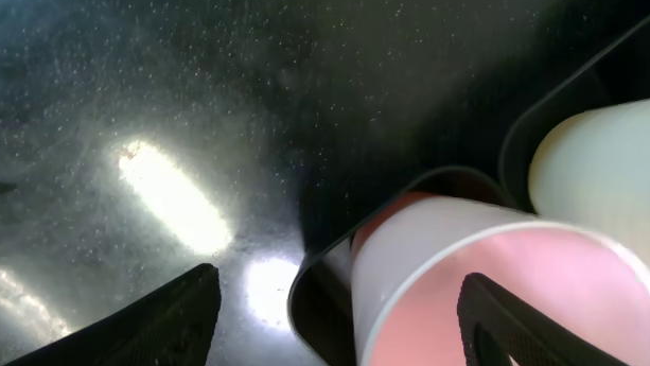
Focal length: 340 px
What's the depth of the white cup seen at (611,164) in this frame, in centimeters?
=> 11.5 centimeters.
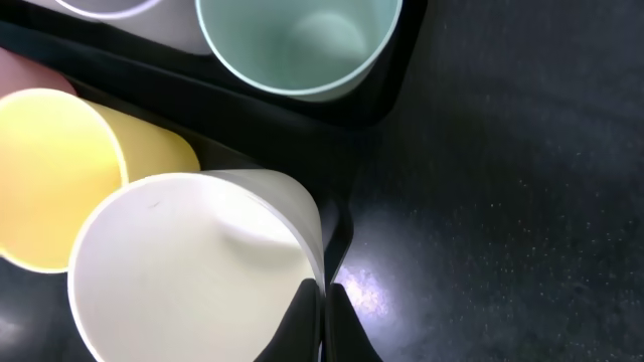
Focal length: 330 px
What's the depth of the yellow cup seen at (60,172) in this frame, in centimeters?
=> 16.2 centimeters.
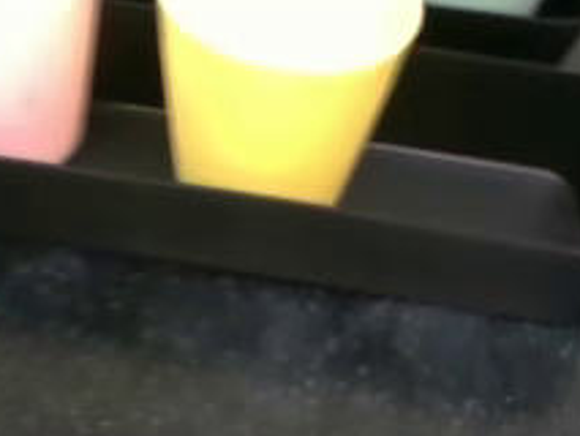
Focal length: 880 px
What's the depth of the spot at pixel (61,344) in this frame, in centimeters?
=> 26.6 centimeters.
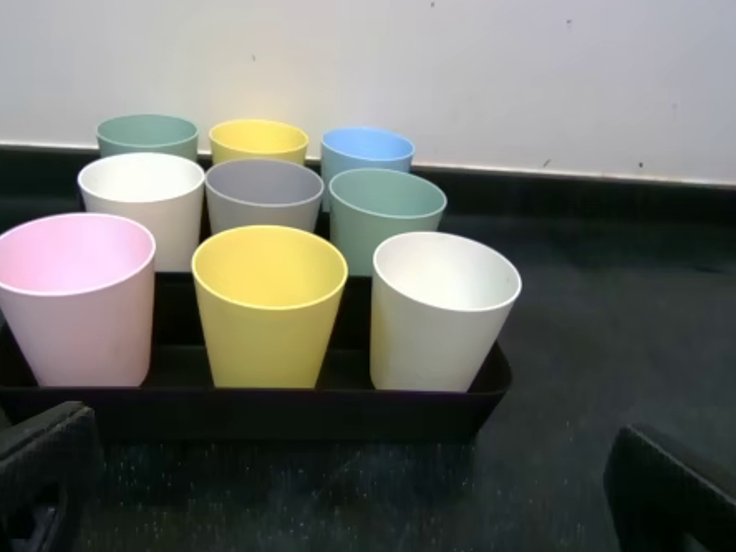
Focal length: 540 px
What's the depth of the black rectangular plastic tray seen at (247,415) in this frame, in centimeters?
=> 26.7 centimeters.
